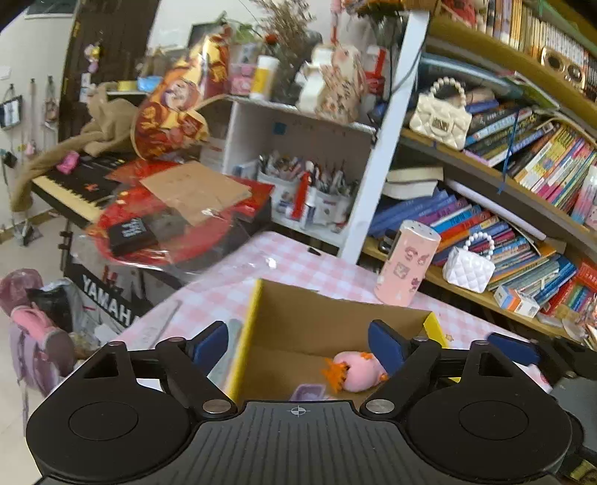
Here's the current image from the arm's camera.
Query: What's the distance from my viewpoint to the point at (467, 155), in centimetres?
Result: 48.5
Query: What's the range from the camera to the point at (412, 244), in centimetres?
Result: 47.7
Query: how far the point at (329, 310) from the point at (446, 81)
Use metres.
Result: 0.516
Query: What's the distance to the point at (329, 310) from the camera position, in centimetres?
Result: 34.3
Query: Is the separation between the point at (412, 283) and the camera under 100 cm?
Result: yes
